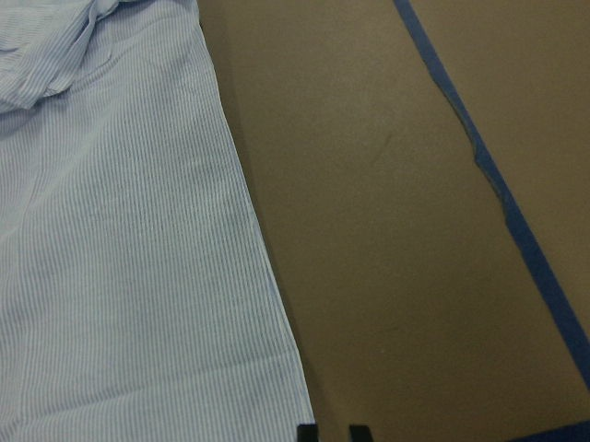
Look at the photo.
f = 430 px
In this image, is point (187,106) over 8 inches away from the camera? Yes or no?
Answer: yes
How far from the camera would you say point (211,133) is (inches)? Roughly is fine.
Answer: roughly 11 inches
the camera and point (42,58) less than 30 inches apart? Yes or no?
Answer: yes
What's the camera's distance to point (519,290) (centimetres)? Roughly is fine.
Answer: roughly 21 centimetres
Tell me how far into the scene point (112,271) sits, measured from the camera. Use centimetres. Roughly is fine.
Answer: roughly 26 centimetres
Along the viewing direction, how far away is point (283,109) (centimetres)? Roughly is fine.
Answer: roughly 29 centimetres
